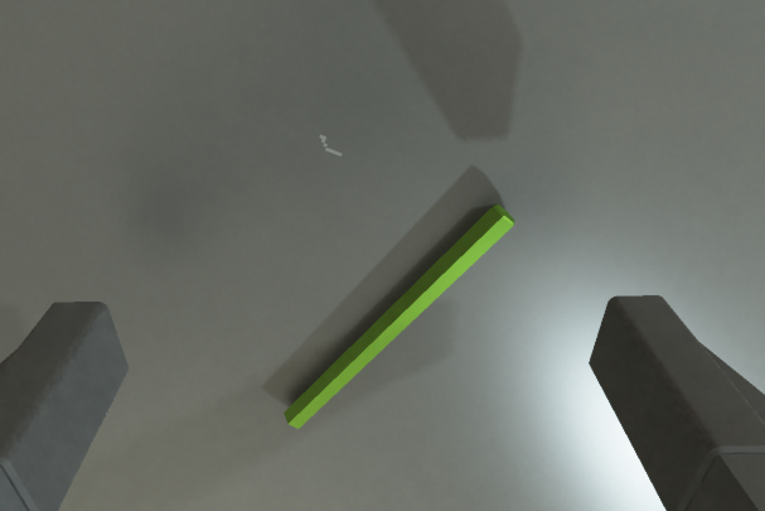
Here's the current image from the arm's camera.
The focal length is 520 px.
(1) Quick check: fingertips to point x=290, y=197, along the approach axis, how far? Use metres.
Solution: That'd be 0.020 metres.
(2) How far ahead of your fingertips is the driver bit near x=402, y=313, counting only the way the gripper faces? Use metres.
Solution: The driver bit near x=402, y=313: 0.015 metres.
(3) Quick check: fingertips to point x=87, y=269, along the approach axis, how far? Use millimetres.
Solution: Point x=87, y=269: 19 millimetres.
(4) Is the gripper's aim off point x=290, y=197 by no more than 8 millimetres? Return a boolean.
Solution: false
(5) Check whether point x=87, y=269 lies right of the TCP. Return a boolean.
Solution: false
